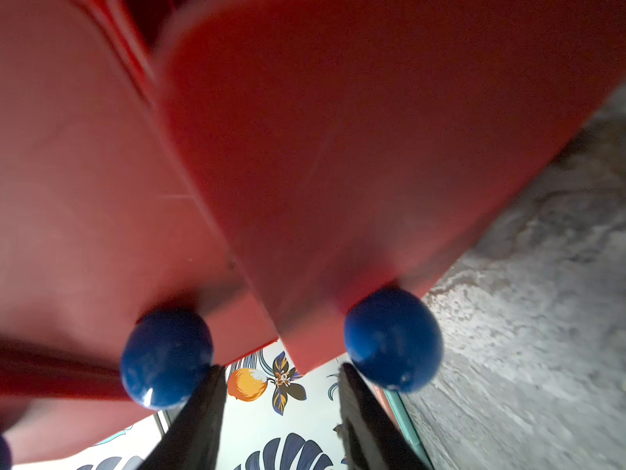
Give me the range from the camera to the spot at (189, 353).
Estimated at 73 mm.
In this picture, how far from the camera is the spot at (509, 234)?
87 mm from the camera.
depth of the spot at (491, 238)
I'd say 94 mm.
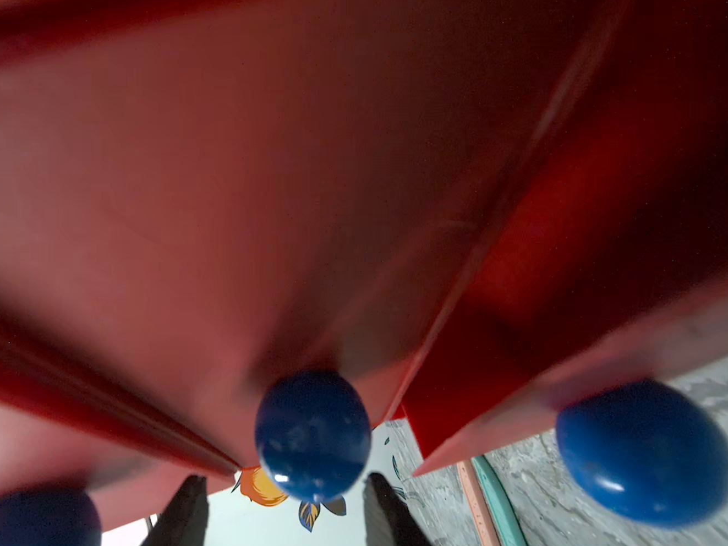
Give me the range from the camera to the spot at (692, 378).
Estimated at 133 mm.
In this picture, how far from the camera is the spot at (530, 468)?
225 mm from the camera.
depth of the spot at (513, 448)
I'd say 235 mm.
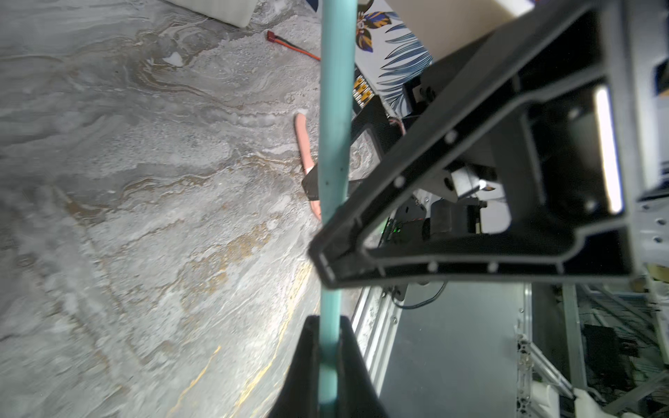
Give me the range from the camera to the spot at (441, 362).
Estimated at 440 mm.
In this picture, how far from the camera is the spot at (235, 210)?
295 mm from the camera.
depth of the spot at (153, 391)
I'd say 219 mm.
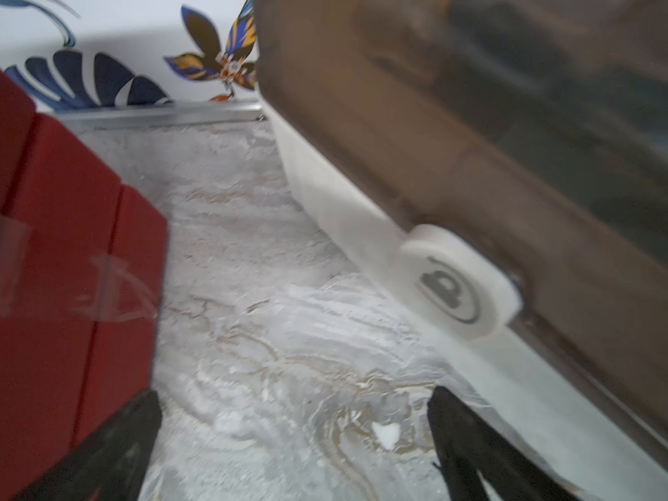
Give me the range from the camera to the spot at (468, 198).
Estimated at 124 mm.
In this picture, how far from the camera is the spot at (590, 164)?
91 mm from the camera.
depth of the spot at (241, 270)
I'd say 270 mm.
